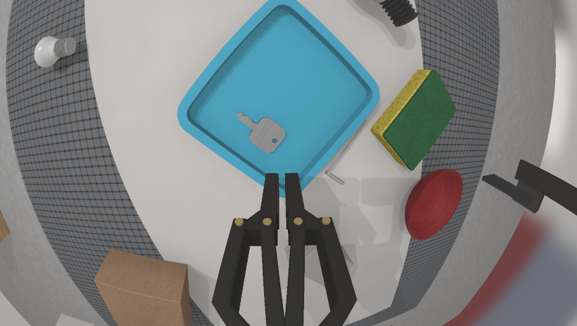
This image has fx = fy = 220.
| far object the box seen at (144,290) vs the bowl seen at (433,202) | the bowl |
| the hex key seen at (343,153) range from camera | 20 centimeters |
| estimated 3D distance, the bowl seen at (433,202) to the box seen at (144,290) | 36 centimeters |
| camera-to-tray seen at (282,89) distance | 17 centimeters |
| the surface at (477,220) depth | 171 centimeters |
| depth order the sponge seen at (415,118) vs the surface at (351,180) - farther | the surface at (351,180) |
